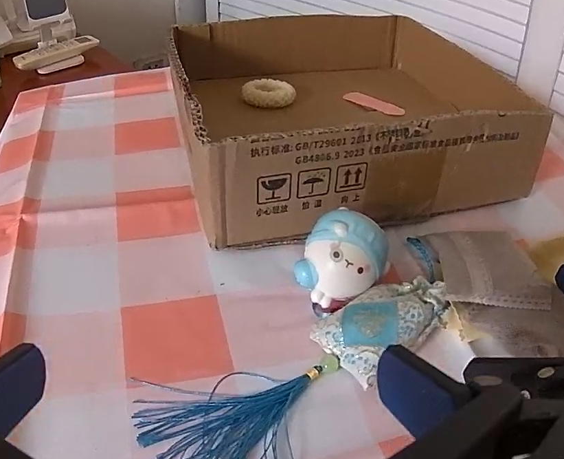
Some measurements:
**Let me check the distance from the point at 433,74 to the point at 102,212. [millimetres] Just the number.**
341

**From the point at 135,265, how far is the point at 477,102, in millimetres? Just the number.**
314

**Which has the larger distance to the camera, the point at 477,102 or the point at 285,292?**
point at 477,102

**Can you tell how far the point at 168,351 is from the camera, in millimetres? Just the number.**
257

